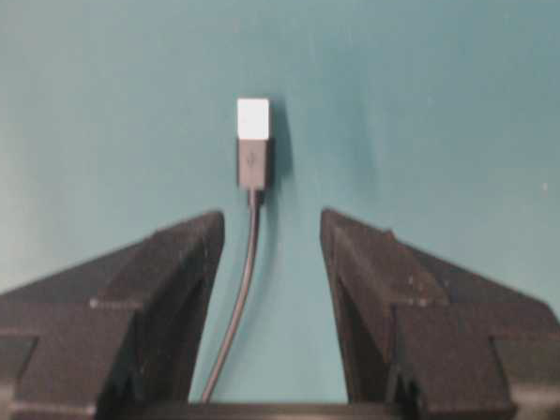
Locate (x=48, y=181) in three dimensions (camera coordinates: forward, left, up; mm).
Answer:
(265, 101, 12)

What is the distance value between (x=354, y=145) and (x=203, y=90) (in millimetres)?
66

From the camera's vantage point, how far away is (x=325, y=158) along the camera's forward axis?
251mm

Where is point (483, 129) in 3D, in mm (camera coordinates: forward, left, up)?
(244, -81, 32)

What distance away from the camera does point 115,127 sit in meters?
0.258

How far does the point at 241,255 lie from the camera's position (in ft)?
0.855

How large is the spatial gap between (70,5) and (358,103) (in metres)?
0.126

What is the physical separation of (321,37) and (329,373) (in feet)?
0.464

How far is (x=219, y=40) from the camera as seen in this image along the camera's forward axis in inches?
9.83

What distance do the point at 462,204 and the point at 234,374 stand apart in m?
0.122

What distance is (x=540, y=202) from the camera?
0.245 m

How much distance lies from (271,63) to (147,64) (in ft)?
0.170

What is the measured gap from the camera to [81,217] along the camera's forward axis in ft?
0.870

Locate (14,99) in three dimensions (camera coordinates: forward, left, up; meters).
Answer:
(0.262, 0.114, 0.047)

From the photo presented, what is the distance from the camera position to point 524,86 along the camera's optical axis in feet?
0.789

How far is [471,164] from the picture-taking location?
246 mm

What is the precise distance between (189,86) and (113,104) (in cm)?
3.4

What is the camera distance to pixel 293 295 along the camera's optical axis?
0.855 feet
